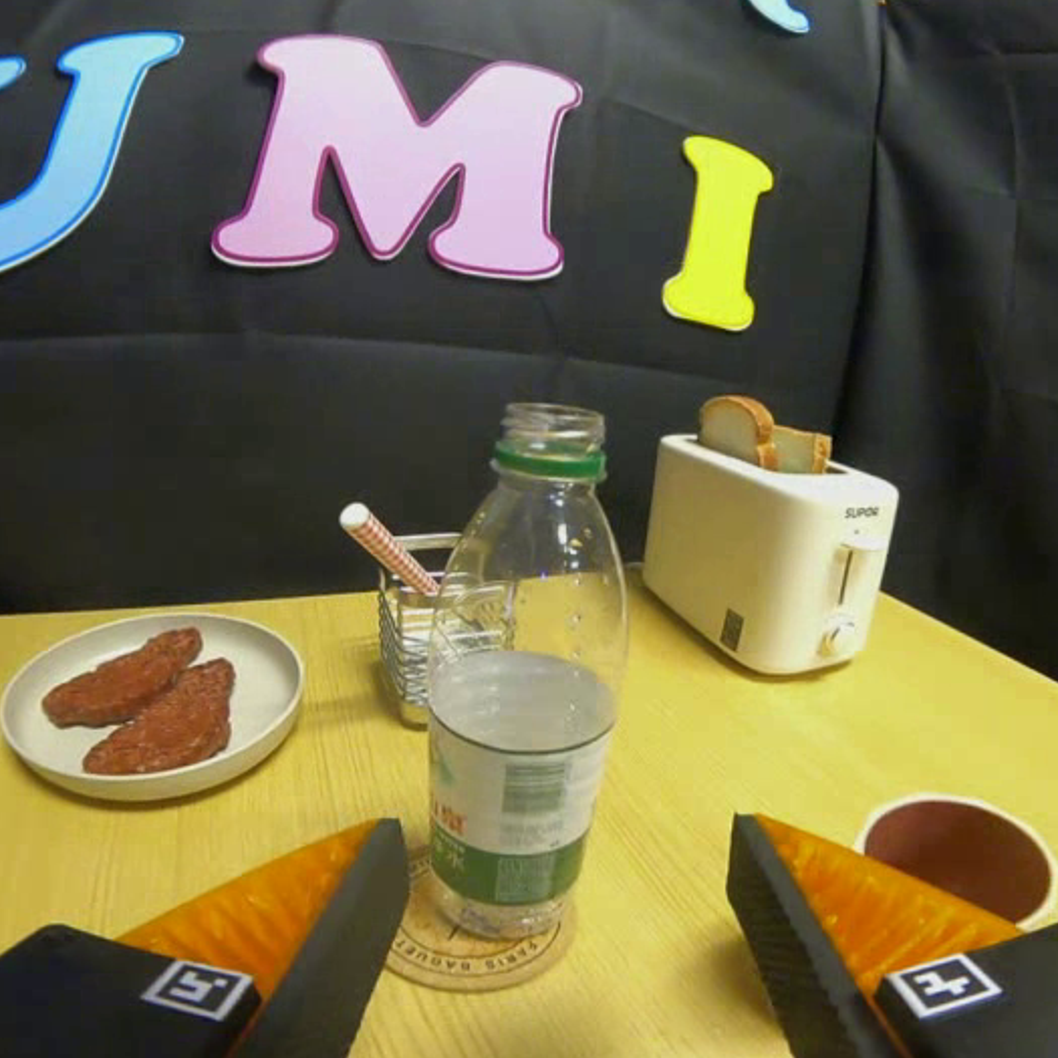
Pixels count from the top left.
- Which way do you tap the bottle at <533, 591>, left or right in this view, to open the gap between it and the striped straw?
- Right.
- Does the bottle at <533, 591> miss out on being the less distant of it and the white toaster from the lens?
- No.
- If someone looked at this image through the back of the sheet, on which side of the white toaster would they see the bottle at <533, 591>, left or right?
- Right.
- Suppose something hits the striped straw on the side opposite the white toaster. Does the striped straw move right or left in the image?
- Right.
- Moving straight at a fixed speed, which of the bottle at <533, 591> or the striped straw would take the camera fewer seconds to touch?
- The bottle.
